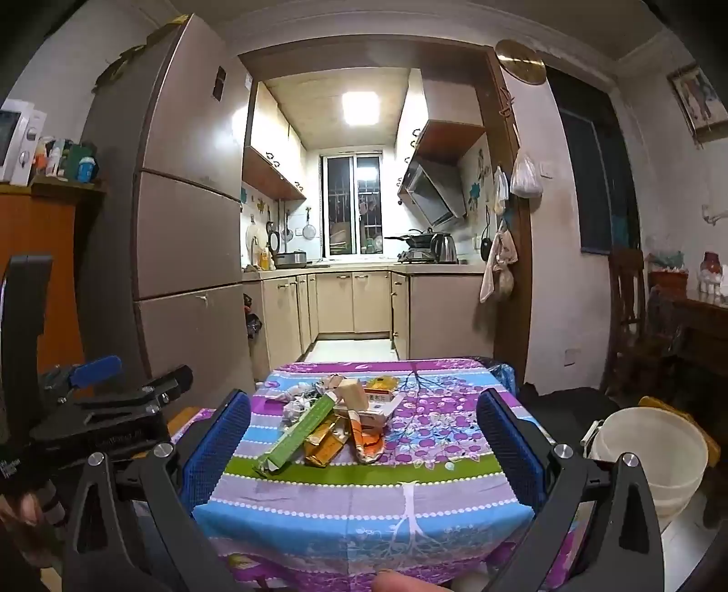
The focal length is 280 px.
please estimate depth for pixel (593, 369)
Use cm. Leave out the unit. 120.7
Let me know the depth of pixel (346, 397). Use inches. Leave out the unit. 16.7
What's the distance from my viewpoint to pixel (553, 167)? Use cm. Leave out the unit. 104.8
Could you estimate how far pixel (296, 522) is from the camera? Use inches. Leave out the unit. 9.8
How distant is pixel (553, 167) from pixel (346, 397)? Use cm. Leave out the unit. 147.3
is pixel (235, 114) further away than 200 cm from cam Nope.
